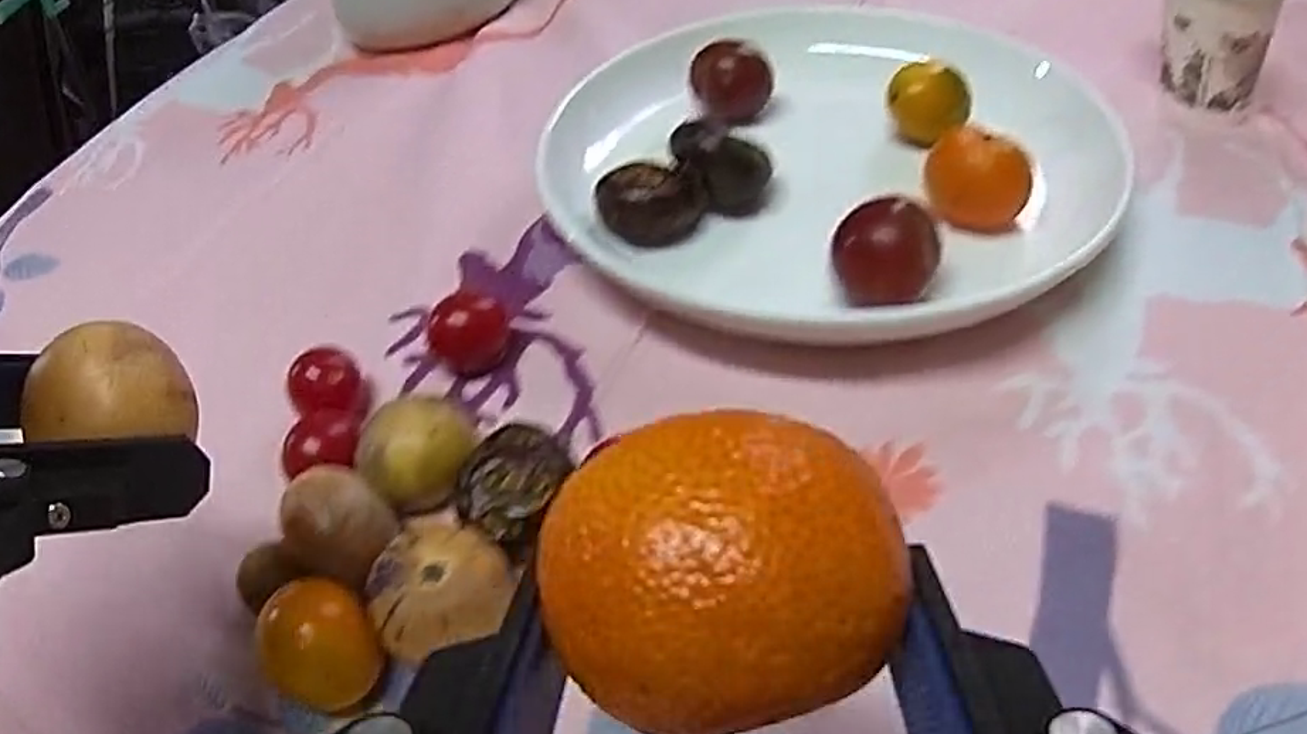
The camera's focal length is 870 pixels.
Measured from the camera's view, what's the offset of the orange at (726,567) from the dark passion fruit at (647,203) in left/right, up/down and forward/back? Measure in centimeters. Count right and down and forward as positive. Format: JSON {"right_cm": 3, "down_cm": 8, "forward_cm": -24}
what move in the camera's directions, left/right, up/down and forward/back, gets the dark passion fruit at (647,203) to where the white plate at (757,274) is? Measure in centimeters. Positive means right and down and forward. Format: JSON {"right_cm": 4, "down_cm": 3, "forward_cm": 0}
Does the orange at (726,567) stay within the width that fits between gripper fingers opened to 6cm? Format: JSON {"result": true}
